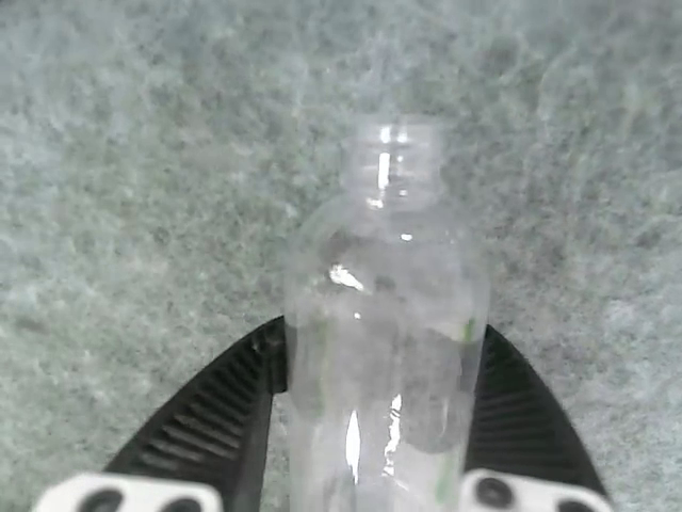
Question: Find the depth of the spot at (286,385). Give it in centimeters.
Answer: 12.3 cm

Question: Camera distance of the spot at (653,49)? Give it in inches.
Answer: 4.1 in

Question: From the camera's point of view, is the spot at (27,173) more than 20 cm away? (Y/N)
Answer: N

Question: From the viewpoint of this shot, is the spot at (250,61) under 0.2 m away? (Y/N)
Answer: Y

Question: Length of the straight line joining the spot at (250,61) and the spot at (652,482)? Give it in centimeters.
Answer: 16.7 cm

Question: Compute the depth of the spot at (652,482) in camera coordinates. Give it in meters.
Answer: 0.149 m

